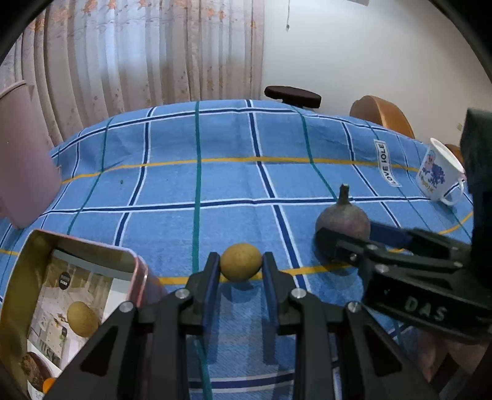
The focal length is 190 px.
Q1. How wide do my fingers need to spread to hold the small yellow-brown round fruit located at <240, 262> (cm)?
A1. Approximately 2.5 centimeters.

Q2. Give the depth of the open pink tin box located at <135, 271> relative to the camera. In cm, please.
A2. The camera is 8.5 centimeters from the open pink tin box located at <135, 271>.

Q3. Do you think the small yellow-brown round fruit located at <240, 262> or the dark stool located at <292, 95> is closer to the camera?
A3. Should be the small yellow-brown round fruit.

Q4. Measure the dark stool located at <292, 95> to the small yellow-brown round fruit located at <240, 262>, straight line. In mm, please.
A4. About 1890 millimeters.

